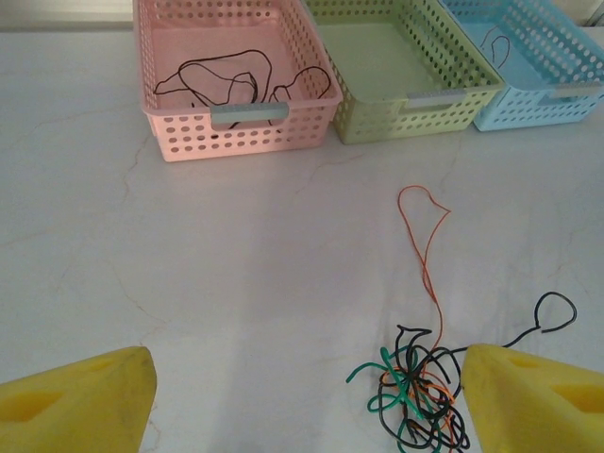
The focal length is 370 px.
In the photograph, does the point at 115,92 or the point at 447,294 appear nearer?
the point at 447,294

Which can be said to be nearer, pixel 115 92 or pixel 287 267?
pixel 287 267

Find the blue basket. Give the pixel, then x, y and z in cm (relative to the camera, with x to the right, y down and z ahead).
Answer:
(539, 103), at (31.9, -16.5, 49.4)

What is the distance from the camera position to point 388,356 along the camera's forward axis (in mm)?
317

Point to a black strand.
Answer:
[539, 315]

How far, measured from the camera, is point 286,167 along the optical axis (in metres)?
0.45

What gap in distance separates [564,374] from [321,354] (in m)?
0.28

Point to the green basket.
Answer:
(406, 109)

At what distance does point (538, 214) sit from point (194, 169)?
42.4 centimetres

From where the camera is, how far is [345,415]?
31.3cm

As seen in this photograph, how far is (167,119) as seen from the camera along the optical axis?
14.28 inches

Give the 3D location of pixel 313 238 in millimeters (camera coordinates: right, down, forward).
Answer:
(12, 13, 400)

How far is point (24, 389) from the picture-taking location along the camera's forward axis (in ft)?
0.24

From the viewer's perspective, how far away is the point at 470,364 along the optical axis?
0.09m

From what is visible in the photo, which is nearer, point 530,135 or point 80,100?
point 80,100

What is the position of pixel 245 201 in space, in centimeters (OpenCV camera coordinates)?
(-6.3, -2.7, 41.4)

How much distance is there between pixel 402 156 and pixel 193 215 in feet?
0.90

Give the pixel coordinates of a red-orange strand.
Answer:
[427,276]

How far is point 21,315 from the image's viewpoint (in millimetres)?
320

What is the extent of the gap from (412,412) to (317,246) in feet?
0.58

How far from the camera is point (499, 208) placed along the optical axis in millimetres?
458
